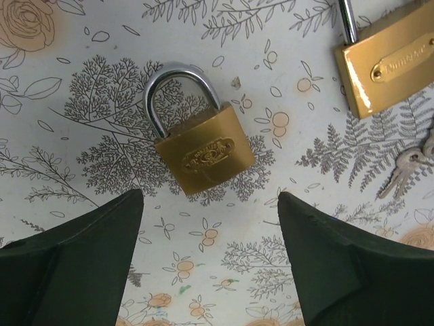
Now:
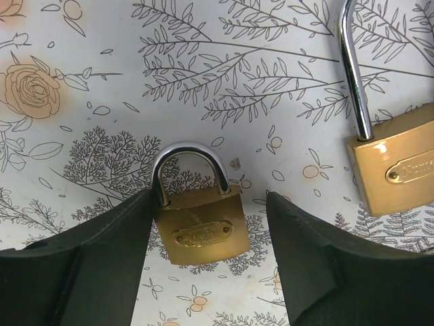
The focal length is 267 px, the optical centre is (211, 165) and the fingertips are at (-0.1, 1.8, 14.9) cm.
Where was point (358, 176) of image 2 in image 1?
[346, 81]
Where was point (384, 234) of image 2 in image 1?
[368, 141]
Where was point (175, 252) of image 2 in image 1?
[185, 181]
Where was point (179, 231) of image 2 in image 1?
[186, 156]
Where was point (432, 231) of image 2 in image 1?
[407, 133]
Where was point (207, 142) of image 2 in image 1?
[207, 63]
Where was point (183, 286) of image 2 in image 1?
[194, 220]
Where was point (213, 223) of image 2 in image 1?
[215, 141]
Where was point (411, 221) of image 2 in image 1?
[390, 125]
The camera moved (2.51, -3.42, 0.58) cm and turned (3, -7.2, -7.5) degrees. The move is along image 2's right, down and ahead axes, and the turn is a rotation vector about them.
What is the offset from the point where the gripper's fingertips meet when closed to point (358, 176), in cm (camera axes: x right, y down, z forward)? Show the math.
In image 1: (346, 81)
Lens distortion: small
Corrected for the turn = (346, 81) rotated by (-3, 7.2, 7.5) degrees = (399, 112)
Parallax in y = 112 - 176 = -64 px
Pixels from centre = 112 - 165 = -53 px
Depth = (focal length * move down - pixels from centre * move ahead) / parallax = (267 * (-3.42) - (-53) * 0.58) / (-64) = (-913.14 - (-30.74)) / (-64) = -882.4 / (-64) = 13.8 cm
Right of the camera = (x - centre x) * depth / focal length = (358 - 211) * 13.8 / 267 = 7.6 cm
Down from the camera = (y - centre y) * depth / focal length = (176 - 165) * 13.8 / 267 = 0.6 cm
From the fingertips = (right, down, depth) - fingertips = (7.6, 0.6, 13.8) - (-0.1, 1.8, 14.9) = (7.7, -1.2, -1.1) cm
Between the fingers? no
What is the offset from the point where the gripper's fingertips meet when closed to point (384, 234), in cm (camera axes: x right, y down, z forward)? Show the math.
In image 1: (368, 141)
Lens distortion: small
Corrected for the turn = (368, 141) rotated by (-3, 7.2, 7.5) degrees = (418, 178)
Parallax in y = 178 - 234 = -56 px
Pixels from centre = 178 - 165 = 13 px
Depth = (focal length * move down - pixels from centre * move ahead) / parallax = (267 * (-3.42) - 13 * 0.58) / (-56) = (-913.14 - 7.54) / (-56) = -920.68 / (-56) = 16.4 cm
Right of the camera: about 10.8 cm
Down from the camera: about 4.3 cm
From the fingertips = (right, down, depth) - fingertips = (10.8, 4.3, 16.4) - (-0.1, 1.8, 14.9) = (10.9, 2.5, 1.5) cm
Between the fingers? no
